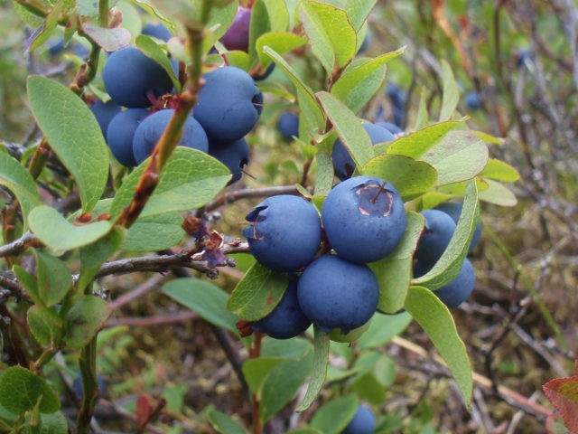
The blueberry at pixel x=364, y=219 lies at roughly four inches from the camera.
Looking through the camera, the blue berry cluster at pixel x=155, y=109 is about five inches away.
